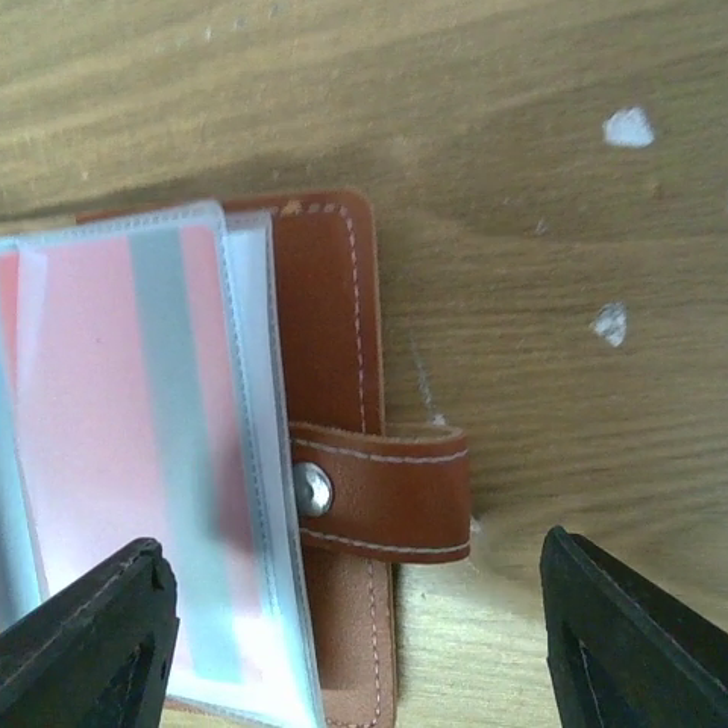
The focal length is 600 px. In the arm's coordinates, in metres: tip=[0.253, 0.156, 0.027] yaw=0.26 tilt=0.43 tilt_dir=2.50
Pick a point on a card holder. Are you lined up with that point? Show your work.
Card holder: pixel (342, 319)
Going straight down, the gripper lands at: (367, 556)
Gap right in the image ≈ -0.005 m
Gap up in the image ≈ 0.041 m
Image right, in the arm's axes = (cos(yaw), sin(yaw)) = (cos(0.26), sin(0.26)) = (0.966, 0.257)
Image up, in the arm's axes = (-sin(yaw), cos(yaw)) = (-0.257, 0.966)
Move = gap right × image right + gap up × image up = -0.005 × (0.966, 0.257) + 0.041 × (-0.257, 0.966) = (-0.015, 0.038) m
Goal = tip + move = (0.253, 0.156) + (-0.015, 0.038) = (0.238, 0.194) m
Distance to move = √((-0.015)² + 0.038²) = 0.041 m
Lined up (within 0.02 m)? 0.041 ≥ 0.02, so no
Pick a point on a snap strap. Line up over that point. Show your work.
Snap strap: pixel (384, 492)
Going straight down, the gripper lands at: (367, 556)
Gap right in the image ≈ 0.003 m
Gap up in the image ≈ 0.012 m
Image right, in the arm's axes = (cos(yaw), sin(yaw)) = (cos(0.26), sin(0.26)) = (0.966, 0.257)
Image up, in the arm's axes = (-sin(yaw), cos(yaw)) = (-0.257, 0.966)
Move = gap right × image right + gap up × image up = 0.003 × (0.966, 0.257) + 0.012 × (-0.257, 0.966) = (0.000, 0.012) m
Goal = tip + move = (0.253, 0.156) + (0.000, 0.012) = (0.253, 0.168) m
Distance to move = √(0.000² + 0.012²) = 0.012 m
Already lined up (within 0.02 m)? 0.012 < 0.02, so yes
